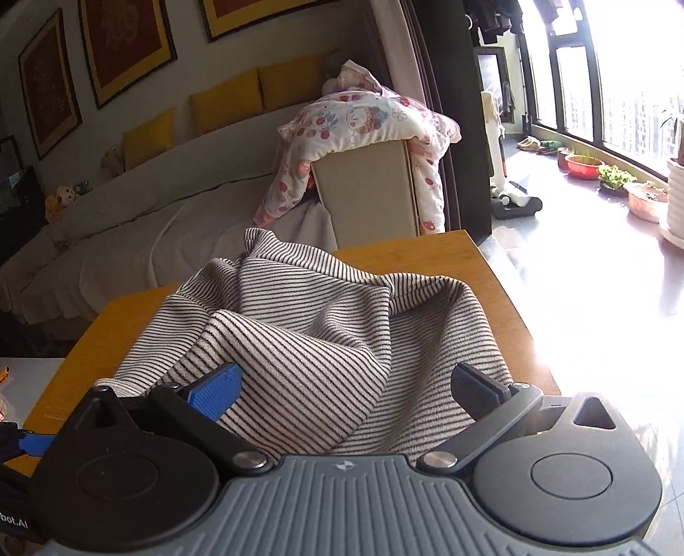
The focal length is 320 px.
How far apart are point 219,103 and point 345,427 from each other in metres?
1.680

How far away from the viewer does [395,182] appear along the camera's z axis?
78.1cm

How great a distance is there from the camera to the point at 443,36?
2.969 ft

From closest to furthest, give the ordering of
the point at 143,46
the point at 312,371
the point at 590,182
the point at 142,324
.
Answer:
the point at 312,371 → the point at 142,324 → the point at 143,46 → the point at 590,182

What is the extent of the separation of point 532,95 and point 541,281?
309.3cm

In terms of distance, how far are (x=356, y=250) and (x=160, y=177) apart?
1.571 metres

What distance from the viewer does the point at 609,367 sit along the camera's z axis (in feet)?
2.323

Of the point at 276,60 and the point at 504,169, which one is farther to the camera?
the point at 504,169

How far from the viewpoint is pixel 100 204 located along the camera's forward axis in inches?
62.47

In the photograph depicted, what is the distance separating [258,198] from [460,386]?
3.414 feet

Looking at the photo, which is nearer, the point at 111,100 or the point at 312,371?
the point at 312,371

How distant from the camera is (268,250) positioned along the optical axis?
309mm

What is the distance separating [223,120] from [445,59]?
3.545ft

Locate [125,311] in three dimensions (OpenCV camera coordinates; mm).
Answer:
(-346, 51, 430)

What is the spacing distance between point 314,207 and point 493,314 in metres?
0.636

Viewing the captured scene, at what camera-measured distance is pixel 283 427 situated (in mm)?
168

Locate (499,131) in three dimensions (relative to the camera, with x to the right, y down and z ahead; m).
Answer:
(0.800, -0.755, 1.389)

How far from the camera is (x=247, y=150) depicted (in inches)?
55.67

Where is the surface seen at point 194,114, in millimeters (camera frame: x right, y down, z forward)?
(-784, -878, 1440)

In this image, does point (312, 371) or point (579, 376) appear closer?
point (312, 371)

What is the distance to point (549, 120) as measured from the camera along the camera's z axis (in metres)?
2.696

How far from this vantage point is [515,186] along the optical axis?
1655mm

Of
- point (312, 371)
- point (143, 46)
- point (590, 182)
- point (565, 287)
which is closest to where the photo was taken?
point (312, 371)
